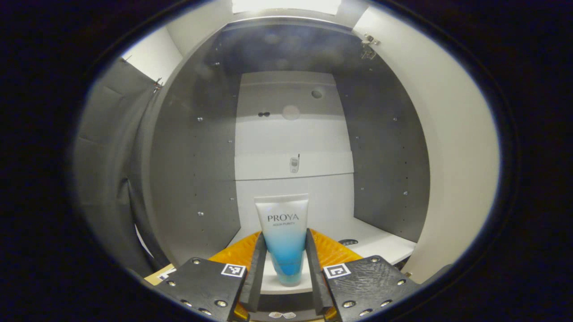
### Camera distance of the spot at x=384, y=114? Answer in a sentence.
The estimated depth of the spot at x=384, y=114 from the camera is 24.7 centimetres.

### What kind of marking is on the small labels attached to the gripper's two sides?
Each label has a black-and-white square marker pattern, like a fiducial tag.

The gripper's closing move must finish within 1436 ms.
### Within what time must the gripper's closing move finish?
The closing move must finish within 1436 ms.

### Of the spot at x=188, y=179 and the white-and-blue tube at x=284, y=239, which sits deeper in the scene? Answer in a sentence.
As for the spot at x=188, y=179 and the white-and-blue tube at x=284, y=239, the farther away is the spot at x=188, y=179.

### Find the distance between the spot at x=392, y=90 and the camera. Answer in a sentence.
The range from the camera to the spot at x=392, y=90 is 19.6 centimetres.

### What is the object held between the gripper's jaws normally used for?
It is a squeeze tube, normally used to hold and dispense a skincare product such as a cleanser or cream.

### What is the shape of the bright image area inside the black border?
It is rounded, roughly like a circle or oval with its top and bottom cut off.

